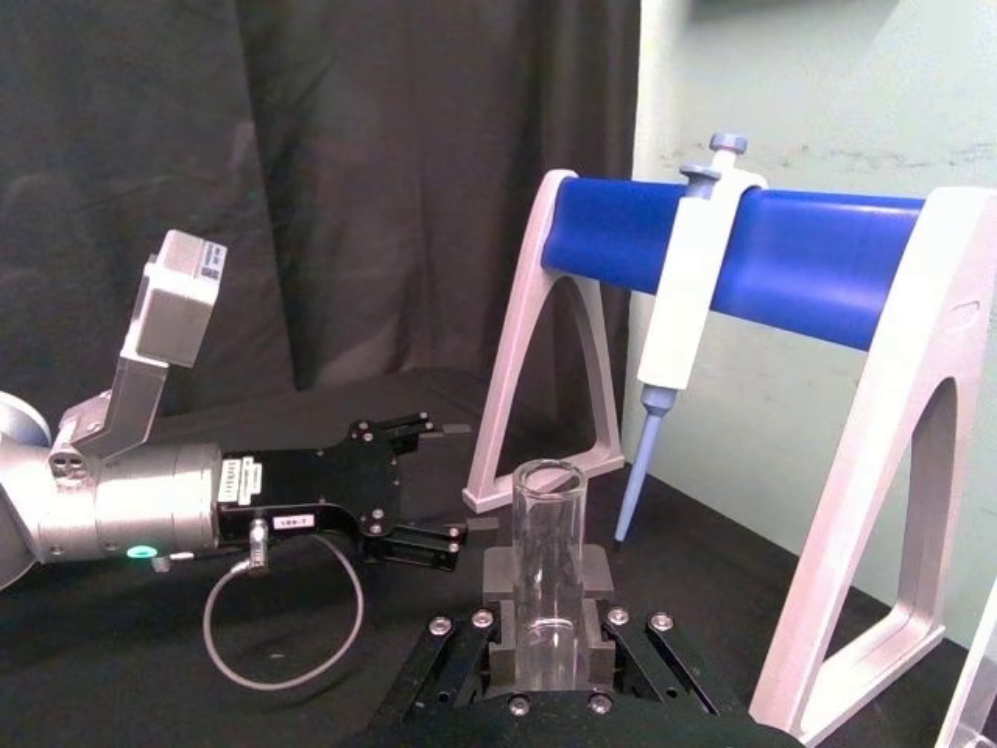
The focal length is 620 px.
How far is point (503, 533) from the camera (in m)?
0.502
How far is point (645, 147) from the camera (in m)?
0.859
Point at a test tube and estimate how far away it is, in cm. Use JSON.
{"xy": [549, 486], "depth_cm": 13.7}
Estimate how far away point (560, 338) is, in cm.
96.8
